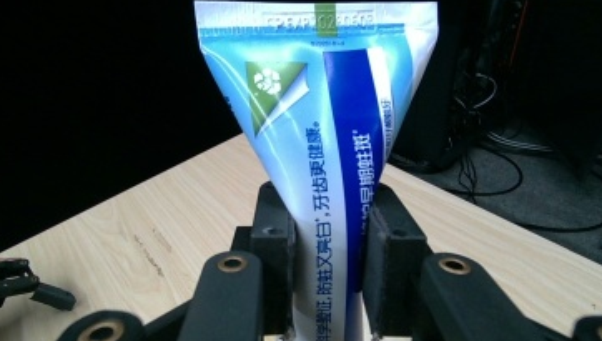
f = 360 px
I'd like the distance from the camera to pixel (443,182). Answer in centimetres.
Around 153.6 cm.
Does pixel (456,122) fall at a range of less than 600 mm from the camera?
No
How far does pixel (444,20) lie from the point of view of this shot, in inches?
The depth is 48.4 in.
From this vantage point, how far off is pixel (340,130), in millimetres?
80 mm.
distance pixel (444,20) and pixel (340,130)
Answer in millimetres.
It's about 1336 mm.
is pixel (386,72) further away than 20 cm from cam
No
